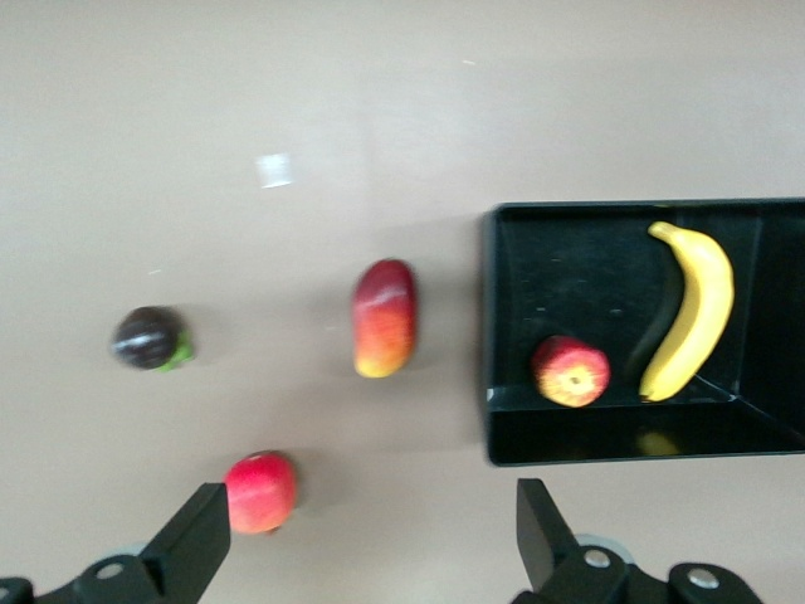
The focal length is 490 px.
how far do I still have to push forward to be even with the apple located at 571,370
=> 12.1 inches.
